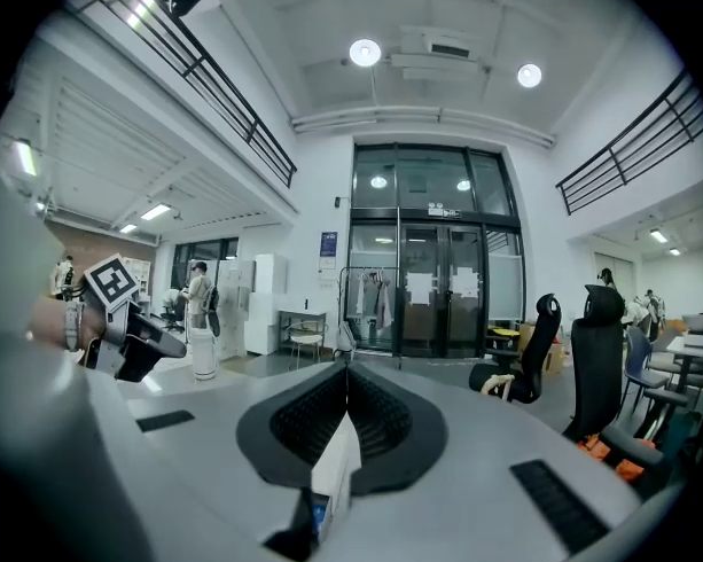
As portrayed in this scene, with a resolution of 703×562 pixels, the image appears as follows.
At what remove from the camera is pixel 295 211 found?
2976 mm

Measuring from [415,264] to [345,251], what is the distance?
119.1 centimetres

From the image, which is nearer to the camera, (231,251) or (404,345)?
(404,345)

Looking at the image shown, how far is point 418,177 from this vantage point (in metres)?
2.992

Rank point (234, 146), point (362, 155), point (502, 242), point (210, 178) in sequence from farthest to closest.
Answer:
1. point (362, 155)
2. point (502, 242)
3. point (210, 178)
4. point (234, 146)

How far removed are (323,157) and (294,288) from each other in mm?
2653

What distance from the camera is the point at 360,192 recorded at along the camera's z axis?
3.135 meters

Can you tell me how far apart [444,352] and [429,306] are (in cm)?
82.4

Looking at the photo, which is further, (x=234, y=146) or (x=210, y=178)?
(x=210, y=178)

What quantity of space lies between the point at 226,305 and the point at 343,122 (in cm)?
412.0

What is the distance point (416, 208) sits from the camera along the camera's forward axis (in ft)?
9.297

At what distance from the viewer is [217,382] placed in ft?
1.513

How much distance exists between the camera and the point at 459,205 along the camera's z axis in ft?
9.219

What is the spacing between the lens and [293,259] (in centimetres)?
293.1

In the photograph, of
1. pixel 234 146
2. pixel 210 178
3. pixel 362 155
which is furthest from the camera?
pixel 362 155

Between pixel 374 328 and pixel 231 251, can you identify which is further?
pixel 231 251

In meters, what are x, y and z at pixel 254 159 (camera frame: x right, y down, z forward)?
(-1.185, -1.477, 1.699)

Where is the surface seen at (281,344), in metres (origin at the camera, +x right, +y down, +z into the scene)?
(-1.100, 1.004, 2.537)

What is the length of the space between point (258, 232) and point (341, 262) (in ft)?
6.036

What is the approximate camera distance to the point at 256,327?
7.949 ft

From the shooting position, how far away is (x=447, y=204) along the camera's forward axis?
284.8 cm

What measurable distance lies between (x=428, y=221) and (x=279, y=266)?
265.3cm

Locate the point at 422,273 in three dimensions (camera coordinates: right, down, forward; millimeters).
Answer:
(1182, -124, 2770)
